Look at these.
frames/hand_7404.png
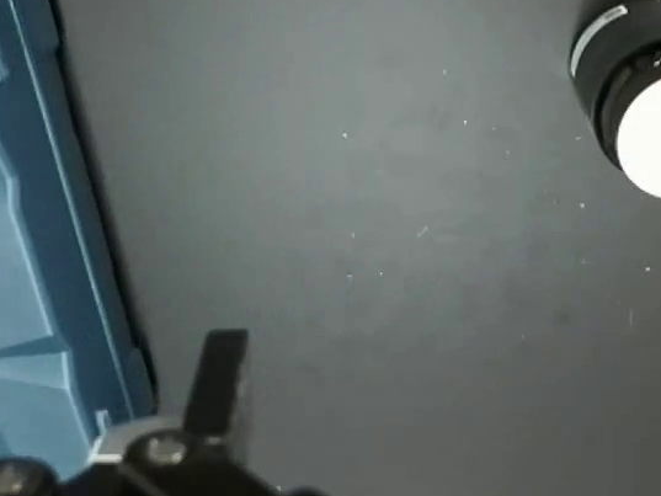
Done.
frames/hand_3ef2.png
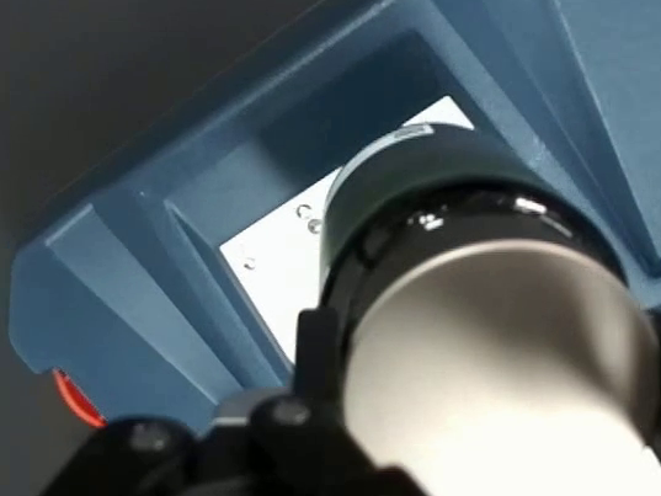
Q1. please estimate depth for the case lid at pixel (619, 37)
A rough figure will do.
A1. 29cm.

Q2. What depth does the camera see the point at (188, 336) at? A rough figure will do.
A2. 34cm.

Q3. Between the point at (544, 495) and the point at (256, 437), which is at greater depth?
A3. The point at (544, 495).

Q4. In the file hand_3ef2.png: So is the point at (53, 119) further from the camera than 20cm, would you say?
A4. Yes.

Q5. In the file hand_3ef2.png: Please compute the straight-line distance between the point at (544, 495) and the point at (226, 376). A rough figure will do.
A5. 20cm.

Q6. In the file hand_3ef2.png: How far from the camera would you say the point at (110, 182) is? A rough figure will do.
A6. 32cm.

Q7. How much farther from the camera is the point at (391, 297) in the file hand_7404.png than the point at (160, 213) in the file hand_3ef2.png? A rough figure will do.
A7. 22cm.

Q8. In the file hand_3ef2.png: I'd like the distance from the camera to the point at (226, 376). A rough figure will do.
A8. 34cm.

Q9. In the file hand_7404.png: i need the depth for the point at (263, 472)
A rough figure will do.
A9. 62cm.

